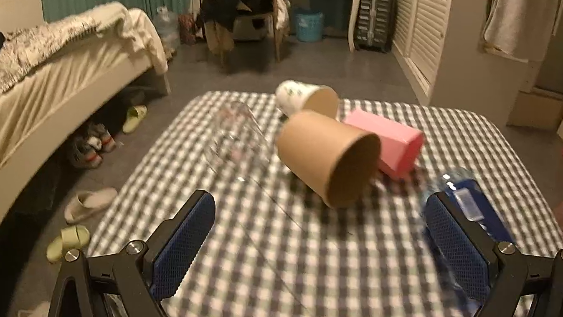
The depth of the checked cloth near (x=290, y=282) is 19.2 cm.
To grasp the brown paper cup near (x=332, y=155), the gripper must open about 7.2 cm.
The distance between the camera and the pink box comes out to 27.7 cm.
